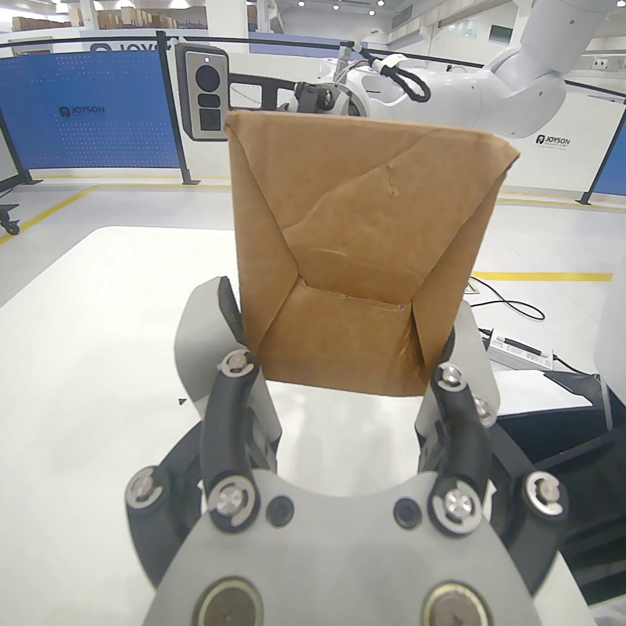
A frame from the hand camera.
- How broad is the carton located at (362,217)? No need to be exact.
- 7 centimeters
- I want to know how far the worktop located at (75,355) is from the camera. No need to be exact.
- 32 centimeters
